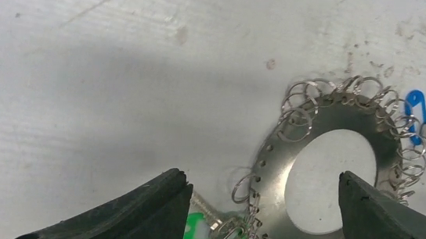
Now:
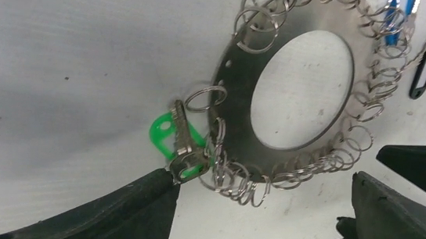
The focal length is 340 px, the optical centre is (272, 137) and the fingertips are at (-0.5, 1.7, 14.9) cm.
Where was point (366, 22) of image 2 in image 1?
[385, 126]
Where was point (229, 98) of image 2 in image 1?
[268, 177]
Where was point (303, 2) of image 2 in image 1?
[331, 106]
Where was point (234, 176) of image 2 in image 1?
out of view
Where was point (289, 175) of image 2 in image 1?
out of view
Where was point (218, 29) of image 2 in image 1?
[261, 124]
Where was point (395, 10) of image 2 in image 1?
[411, 118]
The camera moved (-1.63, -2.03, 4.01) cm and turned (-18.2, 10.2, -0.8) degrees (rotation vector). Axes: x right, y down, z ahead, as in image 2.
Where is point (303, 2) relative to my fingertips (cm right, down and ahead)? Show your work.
In image 1: (331, 106)
Lens distortion: small
Without the rotation = (331, 106) rotated by (18.2, -10.2, 0.8) degrees = (273, -9)
Disparity in x = 273 - 303 = -30 px
Pixels from centre = 273 - 272 = 1 px
Depth = (focal length * move right - pixels from centre * move ahead) / disparity = (340 * (-1.63) - 1 * 4.01) / (-30) = (-554.2 - 4.01) / (-30) = -558.21 / (-30) = 18.6 cm
Right of the camera = (x - centre x) * depth / focal length = (303 - 272) * 18.6 / 340 = 1.7 cm
Down from the camera = (y - centre y) * depth / focal length = (2 - 137) * 18.6 / 340 = -7.4 cm
Offset = (right, down, depth) - fingertips = (1.7, -7.4, 18.6) - (-0.5, 1.7, 14.9) = (2.2, -9.1, 3.7) cm
Between the fingers? no
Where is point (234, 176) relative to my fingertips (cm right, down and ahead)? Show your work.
In image 1: out of view, so can't triangulate
Depth by eye ≈ 22.9 cm
Right of the camera = (x - centre x) * depth / focal length = (234 - 272) * 22.9 / 340 = -2.6 cm
Down from the camera = (y - centre y) * depth / focal length = (176 - 137) * 22.9 / 340 = 2.6 cm
Offset = (right, down, depth) - fingertips = (-2.6, 2.6, 22.9) - (-0.5, 1.7, 14.9) = (-2.1, 0.9, 8.0) cm
Between the fingers? no
